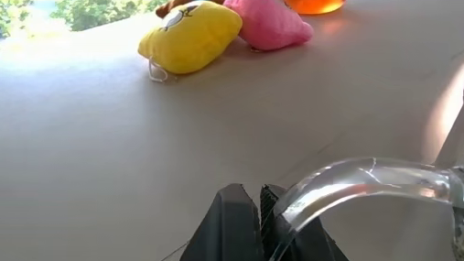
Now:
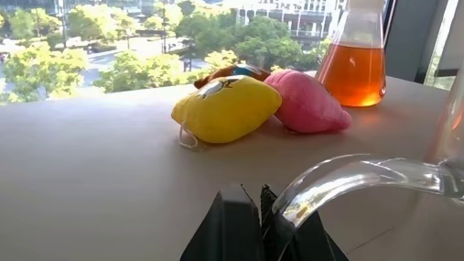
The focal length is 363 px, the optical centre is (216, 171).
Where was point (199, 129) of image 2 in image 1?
[167, 62]
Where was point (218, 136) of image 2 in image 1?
[185, 67]
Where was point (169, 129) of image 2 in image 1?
[138, 64]
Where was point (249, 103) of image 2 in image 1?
[211, 29]
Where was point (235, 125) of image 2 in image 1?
[200, 53]
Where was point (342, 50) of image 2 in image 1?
out of view
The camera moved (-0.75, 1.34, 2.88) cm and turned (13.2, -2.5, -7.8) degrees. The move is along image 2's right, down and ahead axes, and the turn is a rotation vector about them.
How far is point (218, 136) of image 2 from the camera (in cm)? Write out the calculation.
Match in image 1: (185, 67)
Lens distortion: small
With the camera's turn undone = (185, 67) rotated by (-13.2, 2.5, 7.8) degrees = (210, 151)
Parallax in y = 151 - 136 = 15 px
Pixels from centre = 151 - 171 = -20 px
Depth = (focal length · move down - pixels from centre · move ahead) / parallax = (363 · 1.34 - (-20) · 2.88) / 15 = (486.42 - (-57.6)) / 15 = 544.02 / 15 = 36.3 cm
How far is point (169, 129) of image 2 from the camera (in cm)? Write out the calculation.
Match in image 1: (138, 64)
Lens distortion: small
With the camera's turn undone = (138, 64) rotated by (-13.2, 2.5, 7.8) degrees = (166, 143)
Parallax in y = 143 - 129 = 14 px
Pixels from centre = 143 - 171 = -28 px
Depth = (focal length · move down - pixels from centre · move ahead) / parallax = (363 · 1.34 - (-28) · 2.88) / 14 = (486.42 - (-80.64)) / 14 = 567.06 / 14 = 40.5 cm
